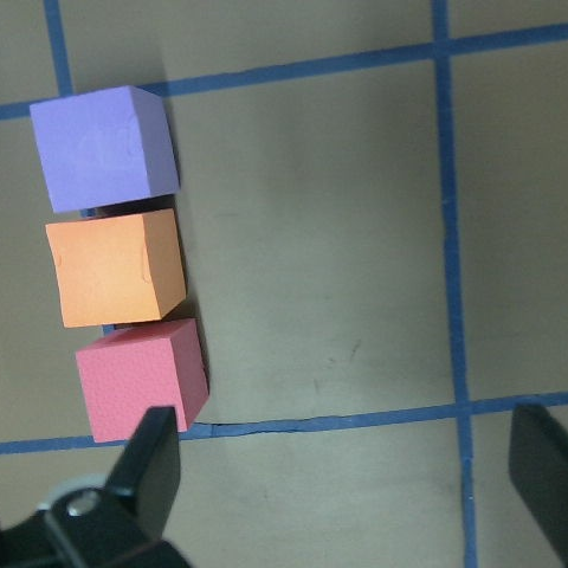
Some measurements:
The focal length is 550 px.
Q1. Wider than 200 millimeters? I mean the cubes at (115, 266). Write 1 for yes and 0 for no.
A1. 0

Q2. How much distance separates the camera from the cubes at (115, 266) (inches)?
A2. roughly 12.6 inches

